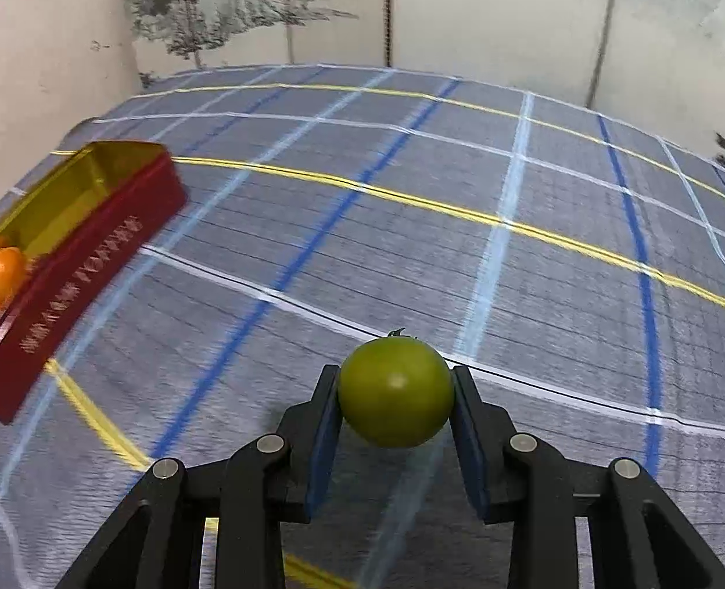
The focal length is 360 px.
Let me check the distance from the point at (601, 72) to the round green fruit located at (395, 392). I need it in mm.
835
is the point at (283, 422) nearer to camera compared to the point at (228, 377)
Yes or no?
yes
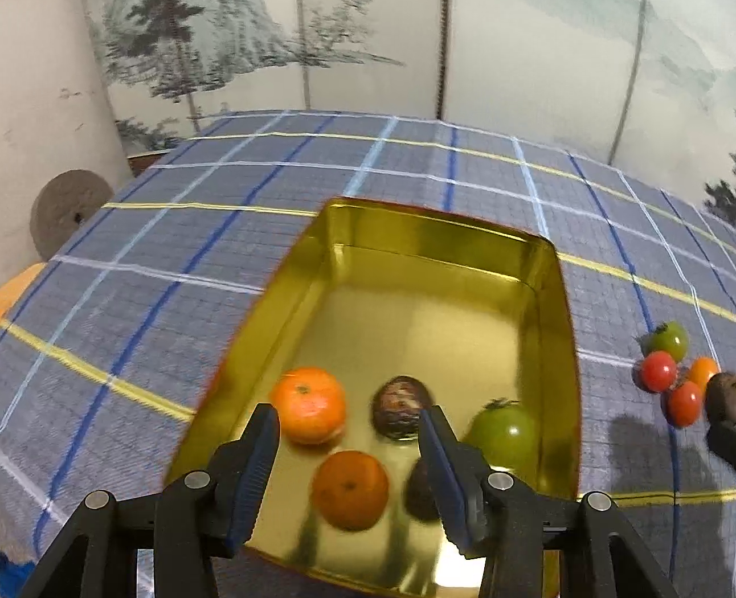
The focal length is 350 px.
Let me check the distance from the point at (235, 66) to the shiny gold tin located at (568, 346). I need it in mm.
1299
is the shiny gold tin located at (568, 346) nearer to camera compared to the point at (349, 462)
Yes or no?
no
